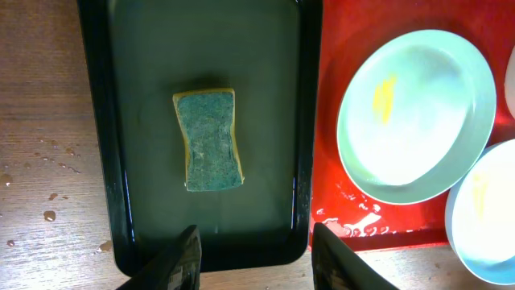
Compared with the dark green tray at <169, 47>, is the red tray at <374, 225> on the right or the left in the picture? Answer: right
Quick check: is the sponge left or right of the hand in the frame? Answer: left
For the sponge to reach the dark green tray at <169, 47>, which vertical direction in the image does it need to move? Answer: up
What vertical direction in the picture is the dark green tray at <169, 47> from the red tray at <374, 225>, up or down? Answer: up
